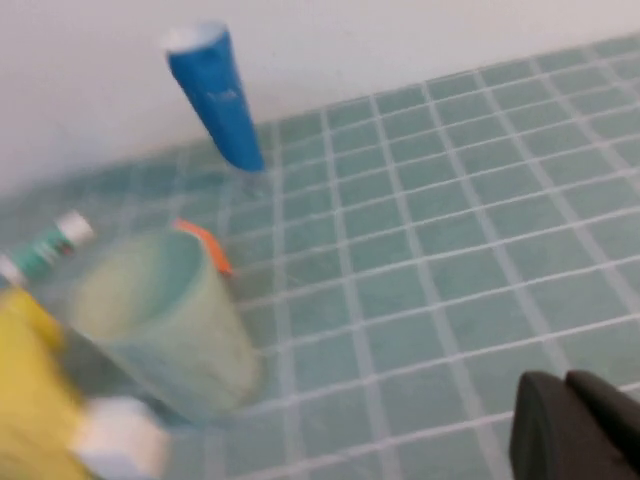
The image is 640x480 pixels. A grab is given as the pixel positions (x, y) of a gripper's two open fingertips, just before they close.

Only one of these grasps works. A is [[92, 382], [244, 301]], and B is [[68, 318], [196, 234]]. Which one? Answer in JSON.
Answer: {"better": "A", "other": "slips"}

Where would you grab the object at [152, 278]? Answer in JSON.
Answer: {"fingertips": [[84, 361], [230, 270]]}

